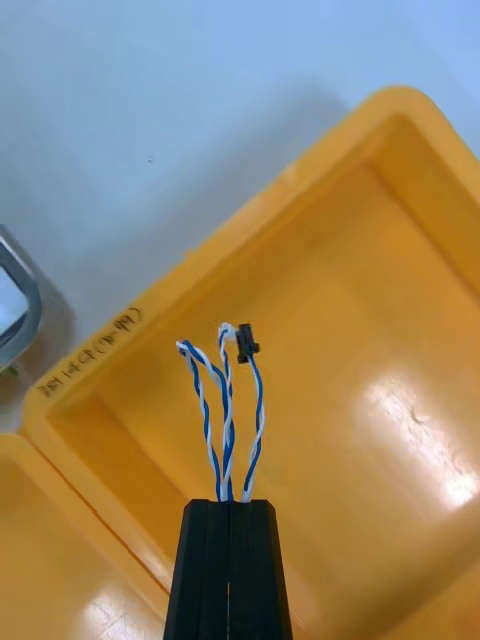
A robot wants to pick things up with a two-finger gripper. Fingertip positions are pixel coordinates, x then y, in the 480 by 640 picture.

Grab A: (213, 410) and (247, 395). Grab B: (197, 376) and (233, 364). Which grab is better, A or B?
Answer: A

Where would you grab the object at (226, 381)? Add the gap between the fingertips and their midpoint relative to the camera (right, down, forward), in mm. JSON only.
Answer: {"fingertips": [[206, 391], [247, 396]], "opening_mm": 30, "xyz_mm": [-3, 54, 291]}

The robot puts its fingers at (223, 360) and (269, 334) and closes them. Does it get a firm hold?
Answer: Yes

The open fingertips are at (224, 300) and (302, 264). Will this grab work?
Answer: No

